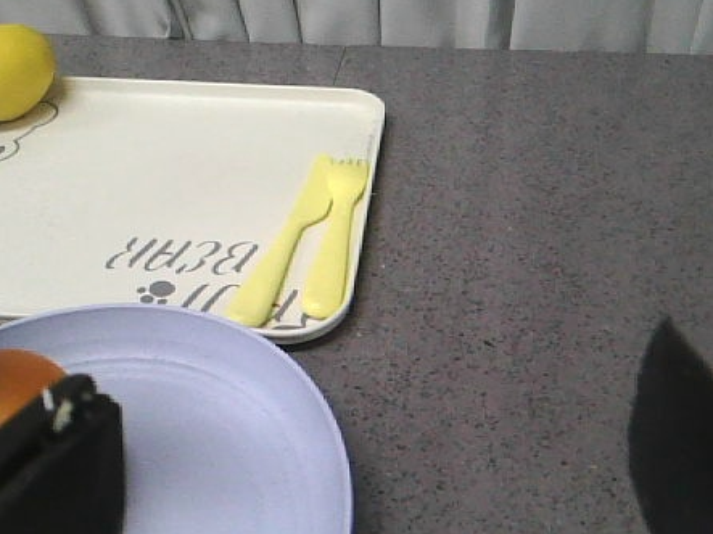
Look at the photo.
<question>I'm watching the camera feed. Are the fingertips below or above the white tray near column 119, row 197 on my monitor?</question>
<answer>The fingertips appear below the white tray near column 119, row 197 in the image.</answer>
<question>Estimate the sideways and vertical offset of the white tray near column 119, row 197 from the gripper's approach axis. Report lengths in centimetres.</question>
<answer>The gripper should go 15.6 cm to the left and 10.2 cm down.</answer>
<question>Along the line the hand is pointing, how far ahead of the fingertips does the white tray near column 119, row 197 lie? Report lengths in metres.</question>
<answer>0.382 m forward.</answer>
